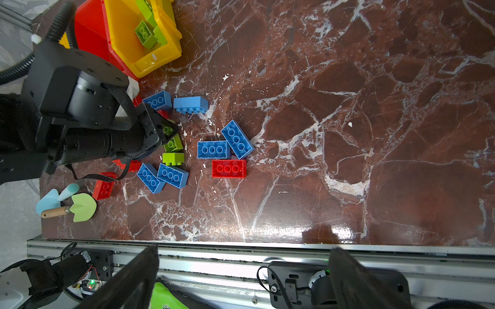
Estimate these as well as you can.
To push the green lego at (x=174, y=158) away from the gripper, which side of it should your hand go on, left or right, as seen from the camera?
Right

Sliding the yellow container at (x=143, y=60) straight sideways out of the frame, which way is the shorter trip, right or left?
Left

